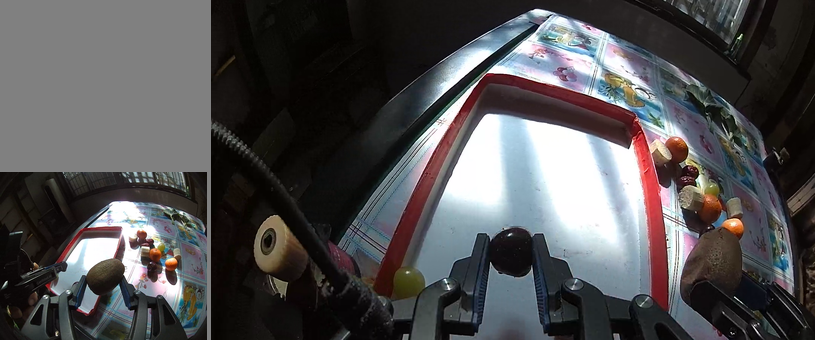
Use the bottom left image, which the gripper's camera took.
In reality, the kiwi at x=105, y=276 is 6 cm wide.
